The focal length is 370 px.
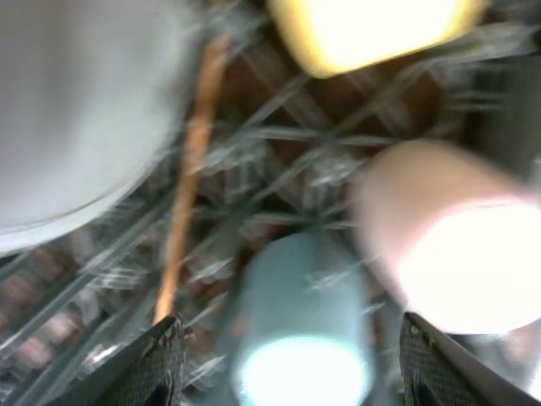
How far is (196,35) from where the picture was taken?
0.199m

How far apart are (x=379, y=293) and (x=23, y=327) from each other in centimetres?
21.3

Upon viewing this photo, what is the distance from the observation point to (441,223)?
0.120 m

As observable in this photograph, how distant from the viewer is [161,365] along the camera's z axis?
0.081 metres

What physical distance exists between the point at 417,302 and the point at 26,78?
0.154 meters

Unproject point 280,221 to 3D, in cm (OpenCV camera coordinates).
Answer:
(0.7, 1.2, 24.2)

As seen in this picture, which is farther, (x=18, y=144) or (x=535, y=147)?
(x=535, y=147)

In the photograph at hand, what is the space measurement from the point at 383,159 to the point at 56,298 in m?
0.207

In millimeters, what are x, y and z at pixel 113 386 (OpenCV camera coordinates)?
(-26, 31, 62)

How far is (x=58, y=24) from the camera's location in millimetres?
132

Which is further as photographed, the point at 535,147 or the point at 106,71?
the point at 535,147

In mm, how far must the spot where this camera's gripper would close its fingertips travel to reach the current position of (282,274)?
99

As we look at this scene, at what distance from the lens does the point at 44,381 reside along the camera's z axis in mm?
233

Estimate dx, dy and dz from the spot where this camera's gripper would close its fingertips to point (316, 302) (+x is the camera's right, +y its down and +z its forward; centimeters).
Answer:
(1.6, 1.3, 7.5)

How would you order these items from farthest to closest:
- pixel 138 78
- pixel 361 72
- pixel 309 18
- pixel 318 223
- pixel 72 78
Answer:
pixel 318 223, pixel 361 72, pixel 138 78, pixel 72 78, pixel 309 18

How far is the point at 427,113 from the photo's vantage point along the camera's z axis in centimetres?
21.7

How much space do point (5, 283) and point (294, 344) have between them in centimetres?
24.7

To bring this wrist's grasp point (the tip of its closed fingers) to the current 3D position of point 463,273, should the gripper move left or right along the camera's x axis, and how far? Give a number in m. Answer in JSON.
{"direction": "right", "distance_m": 0.061}

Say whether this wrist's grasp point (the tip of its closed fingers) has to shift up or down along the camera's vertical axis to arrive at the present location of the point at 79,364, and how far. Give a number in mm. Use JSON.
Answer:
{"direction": "down", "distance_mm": 77}

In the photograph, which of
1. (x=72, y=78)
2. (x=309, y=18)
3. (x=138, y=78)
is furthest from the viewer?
(x=138, y=78)

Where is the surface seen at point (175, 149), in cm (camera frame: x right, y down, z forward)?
(-5.8, -3.3, 23.1)

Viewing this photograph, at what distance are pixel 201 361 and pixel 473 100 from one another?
264 millimetres

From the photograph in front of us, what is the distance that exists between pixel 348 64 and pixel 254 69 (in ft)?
0.334

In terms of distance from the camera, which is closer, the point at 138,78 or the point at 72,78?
the point at 72,78

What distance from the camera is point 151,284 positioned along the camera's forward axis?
0.803 ft

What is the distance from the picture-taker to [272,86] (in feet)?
0.717

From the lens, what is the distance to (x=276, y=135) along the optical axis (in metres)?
0.223
